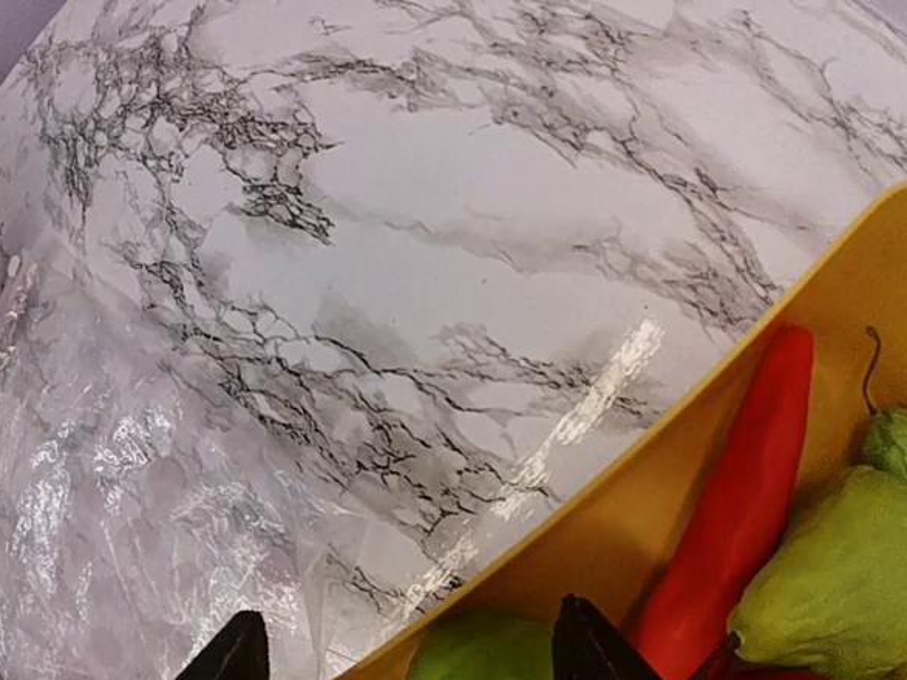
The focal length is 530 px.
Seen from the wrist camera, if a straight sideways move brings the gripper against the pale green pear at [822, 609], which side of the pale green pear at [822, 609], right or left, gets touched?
Left
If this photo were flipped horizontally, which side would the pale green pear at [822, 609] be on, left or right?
Left
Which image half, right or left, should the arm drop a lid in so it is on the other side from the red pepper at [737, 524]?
Left
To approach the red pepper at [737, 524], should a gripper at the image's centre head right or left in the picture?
Right
